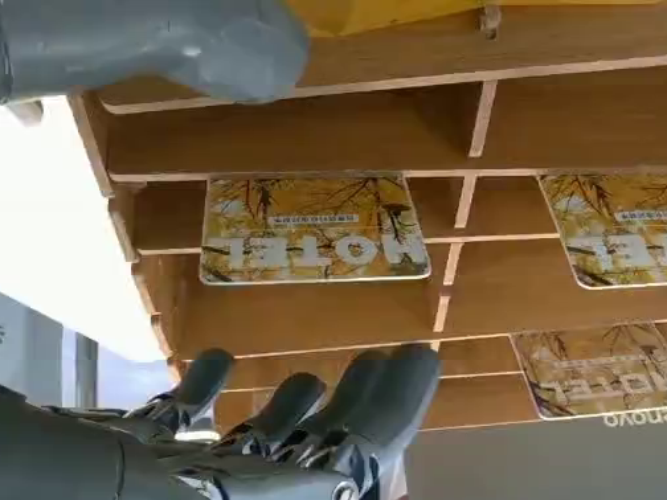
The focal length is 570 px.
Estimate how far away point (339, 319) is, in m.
0.221
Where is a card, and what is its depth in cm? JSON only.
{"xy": [295, 230], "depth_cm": 13.9}
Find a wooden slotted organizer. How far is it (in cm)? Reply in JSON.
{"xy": [608, 89], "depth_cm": 16.4}
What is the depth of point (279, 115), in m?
0.156
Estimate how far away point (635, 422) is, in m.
0.412
